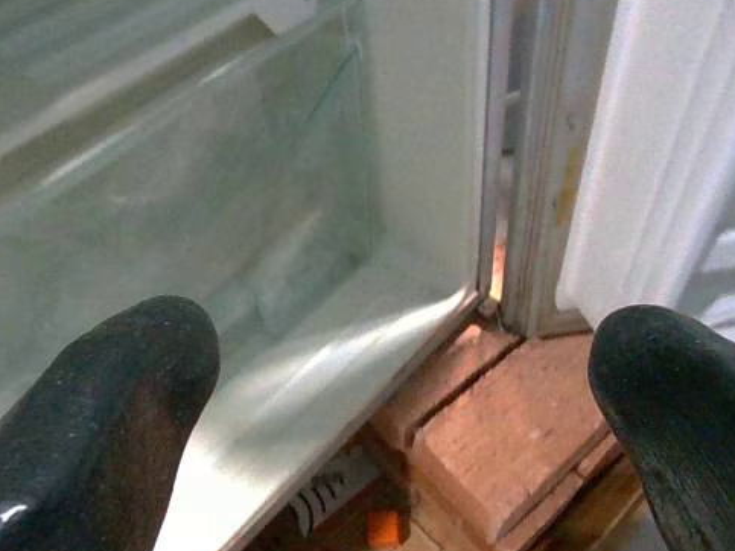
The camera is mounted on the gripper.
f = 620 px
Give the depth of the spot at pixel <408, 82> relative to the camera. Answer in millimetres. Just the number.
392

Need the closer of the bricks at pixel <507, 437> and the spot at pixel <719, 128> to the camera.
spot at pixel <719, 128>

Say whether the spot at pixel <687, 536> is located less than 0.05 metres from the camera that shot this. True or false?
false

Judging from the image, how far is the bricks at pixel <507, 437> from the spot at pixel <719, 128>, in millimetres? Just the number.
302

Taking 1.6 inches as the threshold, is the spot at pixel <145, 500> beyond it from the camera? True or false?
true

